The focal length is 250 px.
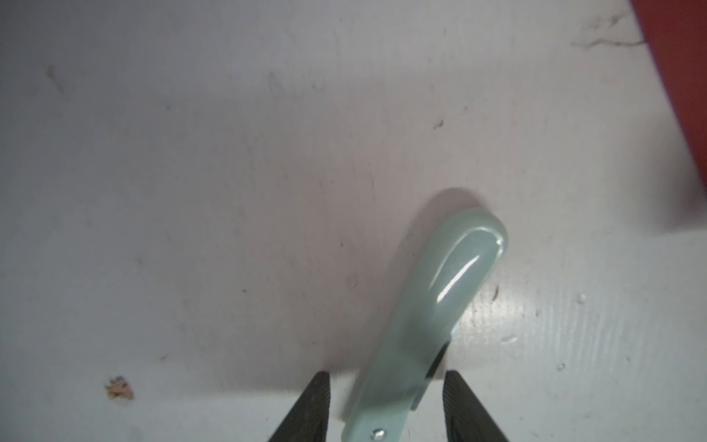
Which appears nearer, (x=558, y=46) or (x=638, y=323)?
(x=558, y=46)

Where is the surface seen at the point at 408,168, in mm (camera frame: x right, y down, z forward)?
(13, -18, 77)

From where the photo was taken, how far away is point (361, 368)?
9.4cm

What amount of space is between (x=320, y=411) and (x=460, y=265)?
0.060 m

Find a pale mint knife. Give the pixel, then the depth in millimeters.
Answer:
(439,302), 79 millimeters

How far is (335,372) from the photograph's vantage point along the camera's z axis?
0.308 ft

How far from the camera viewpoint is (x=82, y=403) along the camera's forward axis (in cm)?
9.4

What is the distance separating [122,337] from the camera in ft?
0.288

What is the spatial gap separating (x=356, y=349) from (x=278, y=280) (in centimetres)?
3.7

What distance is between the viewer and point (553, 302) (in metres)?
0.091

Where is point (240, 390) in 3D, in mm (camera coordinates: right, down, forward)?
(-49, 57, 95)

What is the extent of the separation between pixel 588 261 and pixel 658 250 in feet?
0.083

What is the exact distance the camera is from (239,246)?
0.082 m

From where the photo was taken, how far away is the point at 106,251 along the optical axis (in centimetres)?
8.0

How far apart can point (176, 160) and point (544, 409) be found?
16.4cm

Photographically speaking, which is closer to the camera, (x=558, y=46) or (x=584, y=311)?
(x=558, y=46)

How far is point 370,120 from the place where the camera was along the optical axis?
0.073 m
